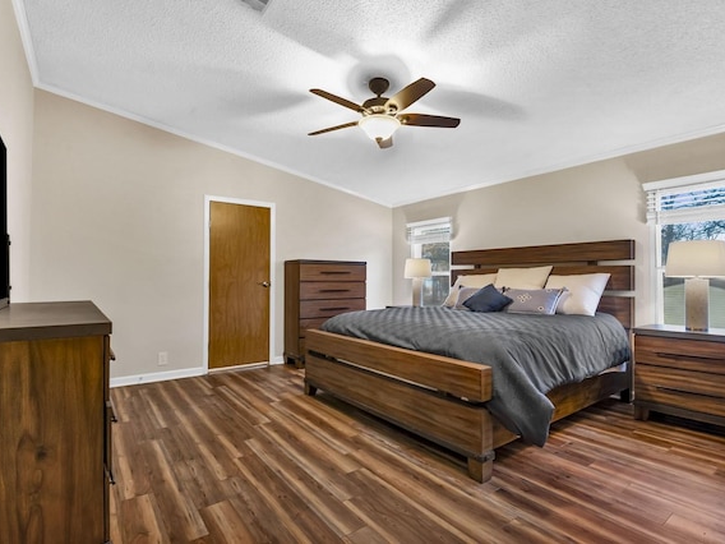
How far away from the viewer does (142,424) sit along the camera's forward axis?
2.77 metres

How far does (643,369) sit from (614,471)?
1062 millimetres

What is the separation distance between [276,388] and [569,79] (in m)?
3.37

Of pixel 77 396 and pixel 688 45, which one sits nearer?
pixel 77 396

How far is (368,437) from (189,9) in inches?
111

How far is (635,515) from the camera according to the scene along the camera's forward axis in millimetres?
1711

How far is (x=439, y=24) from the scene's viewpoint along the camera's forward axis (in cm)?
221

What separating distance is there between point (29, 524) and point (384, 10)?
8.45ft

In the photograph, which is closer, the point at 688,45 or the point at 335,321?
the point at 688,45

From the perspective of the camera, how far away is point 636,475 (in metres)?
2.06

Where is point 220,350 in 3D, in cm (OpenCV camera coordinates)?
(-159, 88, 437)

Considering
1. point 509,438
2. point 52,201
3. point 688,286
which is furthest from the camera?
point 52,201

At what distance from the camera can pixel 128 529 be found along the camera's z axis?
1610 millimetres

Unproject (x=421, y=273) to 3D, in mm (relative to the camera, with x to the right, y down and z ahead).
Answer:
(742, 24, 4934)

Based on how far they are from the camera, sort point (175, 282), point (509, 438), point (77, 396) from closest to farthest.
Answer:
1. point (77, 396)
2. point (509, 438)
3. point (175, 282)

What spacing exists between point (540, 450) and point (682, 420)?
128 cm

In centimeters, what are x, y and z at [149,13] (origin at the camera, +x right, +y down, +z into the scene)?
(-129, -157, 237)

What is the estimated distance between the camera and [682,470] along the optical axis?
2107 millimetres

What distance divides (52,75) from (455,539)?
428 cm

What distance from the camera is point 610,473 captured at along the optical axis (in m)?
2.09

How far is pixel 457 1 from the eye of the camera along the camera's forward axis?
2.03 m

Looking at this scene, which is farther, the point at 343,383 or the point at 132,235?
the point at 132,235

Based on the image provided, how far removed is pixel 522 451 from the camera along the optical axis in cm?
235
